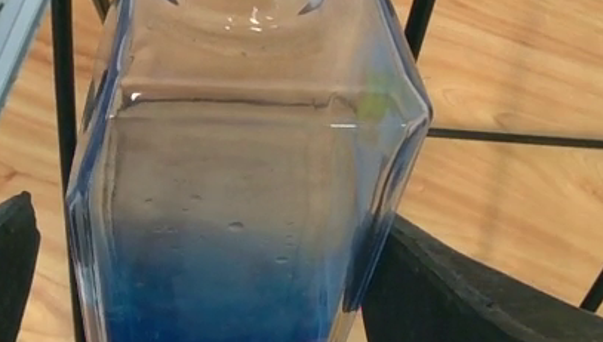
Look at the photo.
nearer the camera? the surface at column 114, row 253 or the surface at column 451, row 222
Answer in JSON. -> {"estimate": "surface at column 114, row 253"}
nearer the camera? the surface at column 55, row 224 or the surface at column 101, row 249
Answer in JSON. -> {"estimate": "surface at column 101, row 249"}
nearer the camera? the surface at column 575, row 188 or the surface at column 3, row 329
Answer in JSON. -> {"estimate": "surface at column 3, row 329"}
Please tell me the depth of the surface at column 252, row 19 as seen from the camera. Report lengths in centimetres. Answer in JSON. -> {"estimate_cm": 10.4}
The surface at column 3, row 329 from the surface at column 101, row 249, distance (centimetres)? Answer in JSON. -> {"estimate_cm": 2.5}
